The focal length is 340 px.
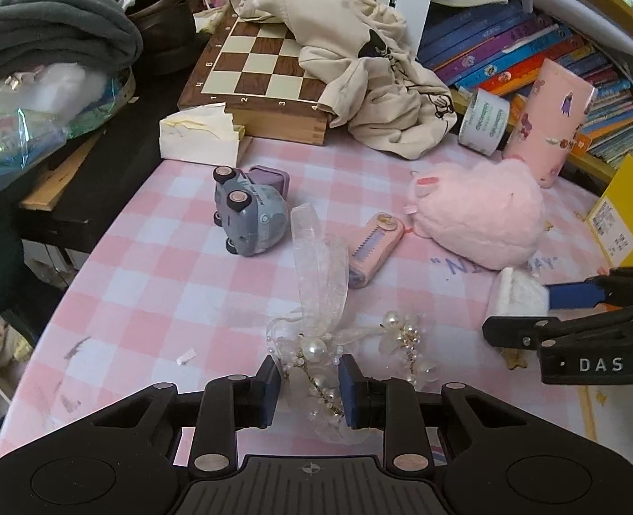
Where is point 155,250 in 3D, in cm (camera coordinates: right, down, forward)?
(-11.1, -0.6, 21.7)

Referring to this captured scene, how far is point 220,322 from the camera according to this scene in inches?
7.40

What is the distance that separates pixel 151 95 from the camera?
0.301 m

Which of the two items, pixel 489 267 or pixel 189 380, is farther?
pixel 489 267

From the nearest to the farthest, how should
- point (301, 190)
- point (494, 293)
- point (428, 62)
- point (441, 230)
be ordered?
point (494, 293) < point (441, 230) < point (301, 190) < point (428, 62)

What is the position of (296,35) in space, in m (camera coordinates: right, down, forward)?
(-0.018, -0.218, 0.282)

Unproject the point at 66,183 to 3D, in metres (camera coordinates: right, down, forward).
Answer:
(-0.217, -0.069, 0.234)

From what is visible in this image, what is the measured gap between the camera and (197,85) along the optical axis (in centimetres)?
29.6

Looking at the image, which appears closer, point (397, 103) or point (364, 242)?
point (364, 242)

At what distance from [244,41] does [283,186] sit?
217 mm

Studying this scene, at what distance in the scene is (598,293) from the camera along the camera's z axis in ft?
0.570

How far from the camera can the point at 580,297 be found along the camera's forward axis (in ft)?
0.610

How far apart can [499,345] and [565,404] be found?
8.1cm

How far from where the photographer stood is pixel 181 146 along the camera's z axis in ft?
0.922

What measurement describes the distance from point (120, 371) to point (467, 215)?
237 millimetres

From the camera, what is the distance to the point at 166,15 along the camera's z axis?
270 mm

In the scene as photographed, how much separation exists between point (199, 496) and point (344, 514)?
2.5cm

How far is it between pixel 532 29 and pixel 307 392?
0.584 meters

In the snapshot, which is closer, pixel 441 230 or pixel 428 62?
pixel 441 230

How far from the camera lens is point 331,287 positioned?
0.161 metres

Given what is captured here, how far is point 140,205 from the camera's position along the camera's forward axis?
24.6 cm

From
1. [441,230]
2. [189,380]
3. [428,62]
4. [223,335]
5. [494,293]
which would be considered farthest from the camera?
[428,62]

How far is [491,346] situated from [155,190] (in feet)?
0.935
